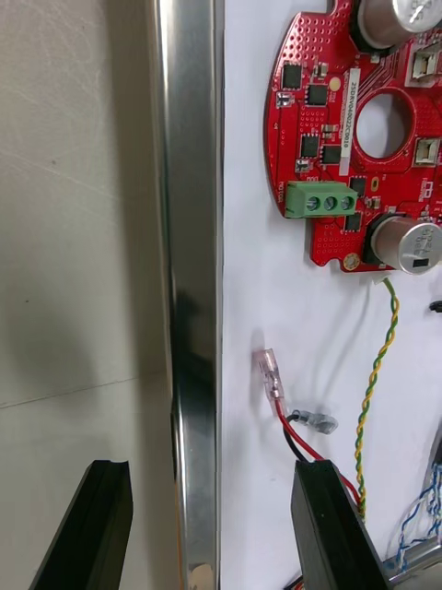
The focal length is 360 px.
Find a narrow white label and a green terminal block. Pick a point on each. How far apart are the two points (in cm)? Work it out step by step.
Narrow white label: pixel (347, 120), depth ≈ 11.1 cm
Green terminal block: pixel (319, 198), depth ≈ 10.9 cm
Offset in the image plane ≈ 2.6 cm
Depth offset = 11.1 − 10.9 = 0.2 cm
Straight-line distance = √(offset in the image plane² + depth offset²) = √(2.6² + 0.2²) = 2.6 cm
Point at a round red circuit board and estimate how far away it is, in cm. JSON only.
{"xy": [318, 129], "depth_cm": 11.0}
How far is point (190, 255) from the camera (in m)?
0.094
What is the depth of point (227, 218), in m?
0.112
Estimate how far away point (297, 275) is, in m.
0.130
